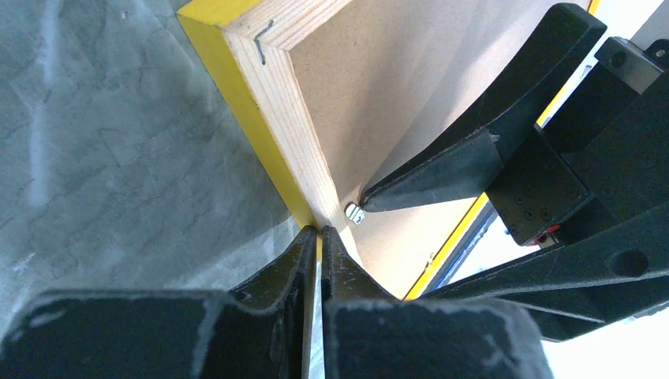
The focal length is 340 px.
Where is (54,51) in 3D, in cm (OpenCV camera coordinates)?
(-5.7, -2.9, 6.9)

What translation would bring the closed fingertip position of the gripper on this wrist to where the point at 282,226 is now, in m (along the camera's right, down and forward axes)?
(-0.017, -0.002, 0.006)

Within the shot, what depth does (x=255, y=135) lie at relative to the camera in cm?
10.9

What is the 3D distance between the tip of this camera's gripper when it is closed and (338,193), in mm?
26

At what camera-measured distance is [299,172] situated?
11.5 centimetres

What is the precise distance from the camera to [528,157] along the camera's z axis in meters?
0.168

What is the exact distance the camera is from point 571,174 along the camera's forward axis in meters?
0.147

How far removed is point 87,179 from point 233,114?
44mm

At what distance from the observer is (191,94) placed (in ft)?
0.313

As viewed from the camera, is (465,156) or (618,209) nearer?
(618,209)

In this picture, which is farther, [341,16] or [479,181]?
[479,181]

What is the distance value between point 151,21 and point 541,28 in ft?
0.474

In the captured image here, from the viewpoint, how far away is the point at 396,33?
14.0 cm

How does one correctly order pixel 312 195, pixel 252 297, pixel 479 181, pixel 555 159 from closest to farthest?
1. pixel 252 297
2. pixel 312 195
3. pixel 555 159
4. pixel 479 181

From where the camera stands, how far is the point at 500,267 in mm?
129

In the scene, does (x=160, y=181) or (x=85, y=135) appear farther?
(x=160, y=181)

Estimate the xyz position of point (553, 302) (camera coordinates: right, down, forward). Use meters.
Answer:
(0.087, 0.044, 0.133)

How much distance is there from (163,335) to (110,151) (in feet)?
0.237

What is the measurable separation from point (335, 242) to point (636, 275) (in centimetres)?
9.3

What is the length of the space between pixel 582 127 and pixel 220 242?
0.537 ft

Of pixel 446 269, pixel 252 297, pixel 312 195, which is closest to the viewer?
pixel 252 297

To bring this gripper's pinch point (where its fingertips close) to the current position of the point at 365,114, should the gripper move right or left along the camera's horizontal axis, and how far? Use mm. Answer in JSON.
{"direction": "right", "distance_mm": 20}

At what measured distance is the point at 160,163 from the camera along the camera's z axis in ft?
0.321

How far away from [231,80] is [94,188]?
0.045m

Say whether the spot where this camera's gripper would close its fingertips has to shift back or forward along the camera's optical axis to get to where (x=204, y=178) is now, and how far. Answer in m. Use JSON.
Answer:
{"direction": "back", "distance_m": 0.038}

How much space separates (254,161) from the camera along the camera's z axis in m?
0.125

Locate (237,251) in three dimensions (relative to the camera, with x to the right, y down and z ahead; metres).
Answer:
(-0.040, 0.025, 0.140)
